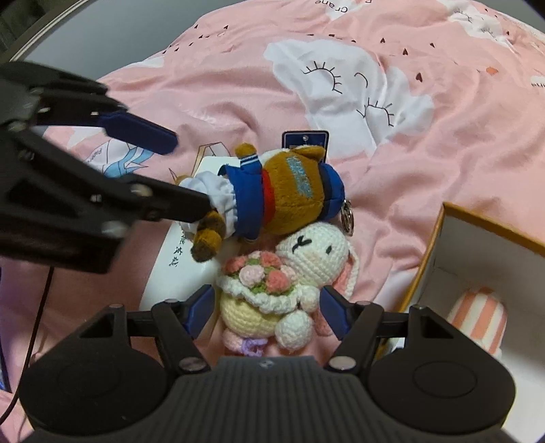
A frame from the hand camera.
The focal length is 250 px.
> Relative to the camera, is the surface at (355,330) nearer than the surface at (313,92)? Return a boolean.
True
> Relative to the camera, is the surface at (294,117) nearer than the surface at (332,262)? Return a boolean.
False
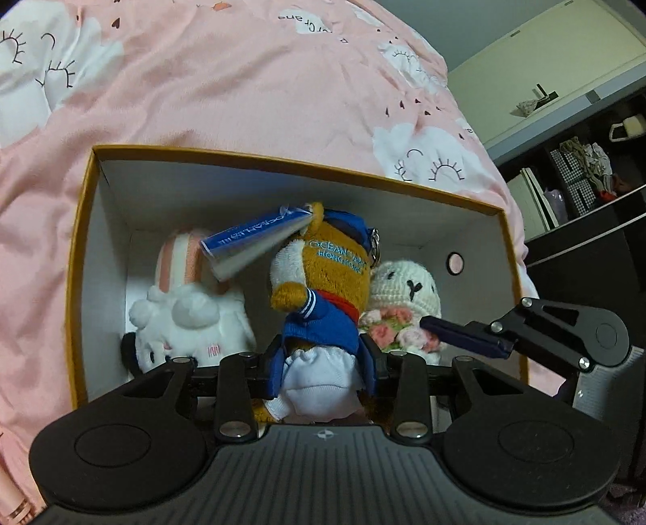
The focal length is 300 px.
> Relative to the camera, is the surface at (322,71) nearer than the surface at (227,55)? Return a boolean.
False
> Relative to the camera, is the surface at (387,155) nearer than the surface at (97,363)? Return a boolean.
False
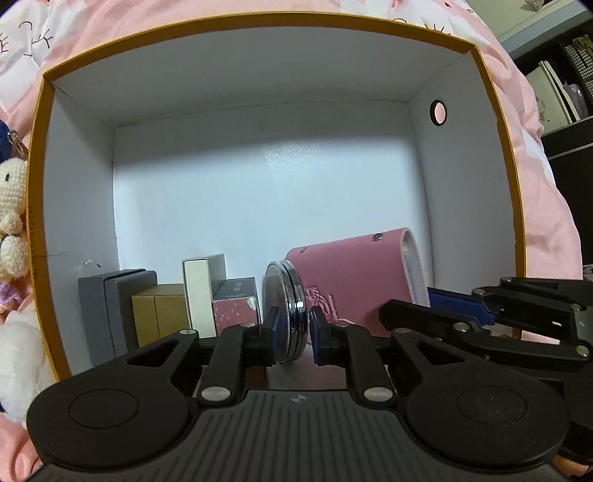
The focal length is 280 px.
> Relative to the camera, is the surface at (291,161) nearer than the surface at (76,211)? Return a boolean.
False
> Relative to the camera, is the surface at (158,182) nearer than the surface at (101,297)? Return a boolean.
False
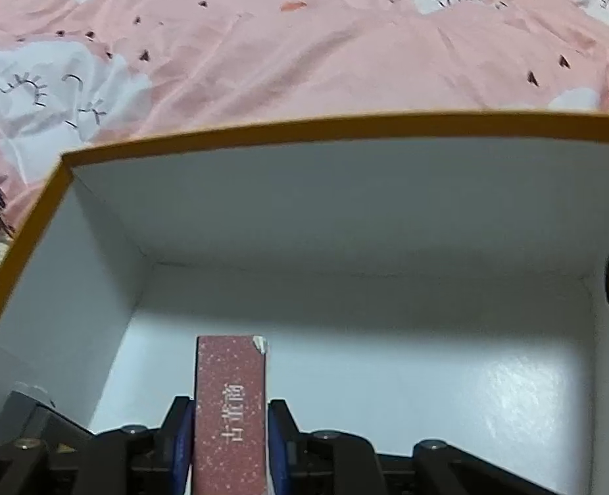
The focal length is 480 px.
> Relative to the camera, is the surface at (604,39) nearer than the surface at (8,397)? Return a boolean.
False
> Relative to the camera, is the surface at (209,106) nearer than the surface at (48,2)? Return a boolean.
True
